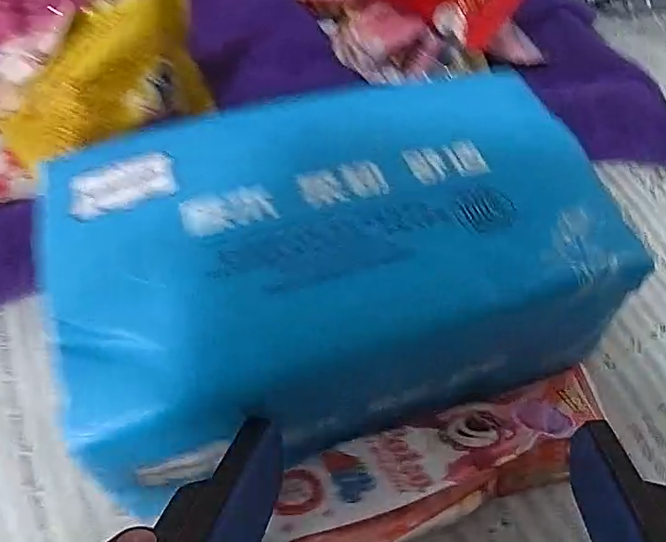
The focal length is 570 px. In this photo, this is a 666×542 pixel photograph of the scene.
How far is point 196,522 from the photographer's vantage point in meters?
0.082

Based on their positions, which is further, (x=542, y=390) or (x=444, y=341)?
(x=542, y=390)

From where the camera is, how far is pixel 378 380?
0.416 feet

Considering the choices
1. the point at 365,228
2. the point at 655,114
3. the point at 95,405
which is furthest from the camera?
the point at 655,114

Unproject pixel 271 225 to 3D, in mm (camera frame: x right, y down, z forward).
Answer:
(-14, -10, 129)

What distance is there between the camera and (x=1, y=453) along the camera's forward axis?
0.152m

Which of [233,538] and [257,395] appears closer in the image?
[233,538]

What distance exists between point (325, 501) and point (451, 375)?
0.146ft

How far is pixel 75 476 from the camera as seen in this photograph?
0.495 ft

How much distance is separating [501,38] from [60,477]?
0.839 ft

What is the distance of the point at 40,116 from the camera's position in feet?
0.549

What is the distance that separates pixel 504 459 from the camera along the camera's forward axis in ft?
0.450

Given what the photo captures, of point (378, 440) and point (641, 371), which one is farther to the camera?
point (641, 371)

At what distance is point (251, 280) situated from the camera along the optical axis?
0.122m

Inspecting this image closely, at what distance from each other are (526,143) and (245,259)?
85mm

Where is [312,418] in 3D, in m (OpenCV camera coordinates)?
(-0.005, 0.033, 0.128)

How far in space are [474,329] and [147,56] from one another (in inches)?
5.56

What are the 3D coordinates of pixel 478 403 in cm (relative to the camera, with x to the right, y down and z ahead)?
(4.0, 3.7, 15.4)

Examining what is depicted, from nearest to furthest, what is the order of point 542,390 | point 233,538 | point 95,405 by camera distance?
point 233,538
point 95,405
point 542,390

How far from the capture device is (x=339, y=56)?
251mm

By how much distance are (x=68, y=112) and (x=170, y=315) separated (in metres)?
0.091

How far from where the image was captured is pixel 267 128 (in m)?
0.149

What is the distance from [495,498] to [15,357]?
16.0 cm
